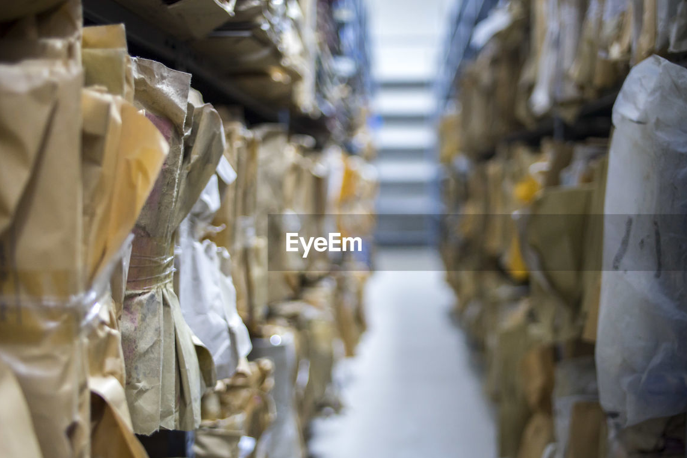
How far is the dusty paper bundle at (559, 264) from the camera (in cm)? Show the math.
Edge pixels: (558, 188), (566, 342)
Actual size ≈ 37.0 cm
Apparent size = √((566 - 558)² + (342 - 188)²) = 154 px
Focal length ≈ 530 px
Distance from the camera = focal length × actual size / apparent size = 530 × 37.0 / 154 = 127.3 cm
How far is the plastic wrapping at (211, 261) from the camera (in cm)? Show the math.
Edge pixels: (210, 178), (229, 377)
Actual size ≈ 33.2 cm
Apparent size = √((229 - 210)² + (377 - 178)²) = 200 px
Distance from the camera = focal length × actual size / apparent size = 530 × 33.2 / 200 = 88.0 cm
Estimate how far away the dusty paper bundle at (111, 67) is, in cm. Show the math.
Edge pixels: (119, 23), (128, 101)
Actual size ≈ 7.8 cm
Apparent size = √((128 - 119)² + (101 - 23)²) = 79 px
Distance from the camera = focal length × actual size / apparent size = 530 × 7.8 / 79 = 52.3 cm
